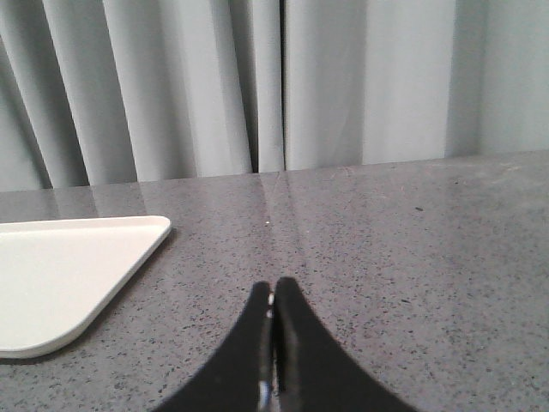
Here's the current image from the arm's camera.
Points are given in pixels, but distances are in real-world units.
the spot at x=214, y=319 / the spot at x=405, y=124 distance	45 cm
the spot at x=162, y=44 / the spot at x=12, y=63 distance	22 cm
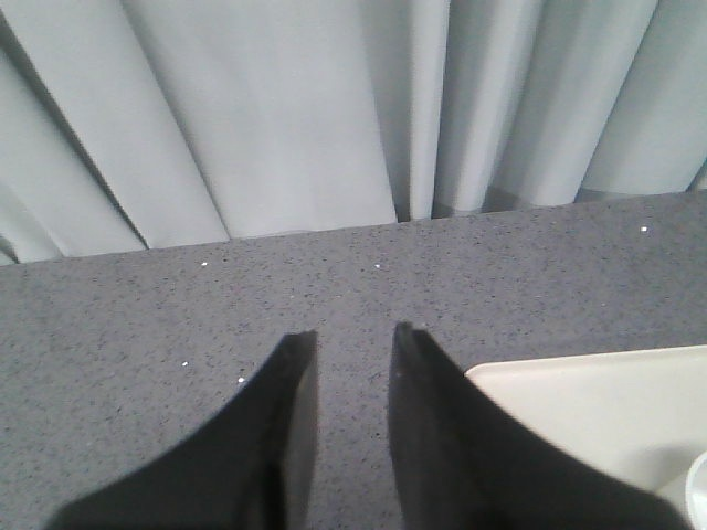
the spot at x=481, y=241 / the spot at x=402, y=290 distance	11 cm
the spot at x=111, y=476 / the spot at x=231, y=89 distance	34 cm
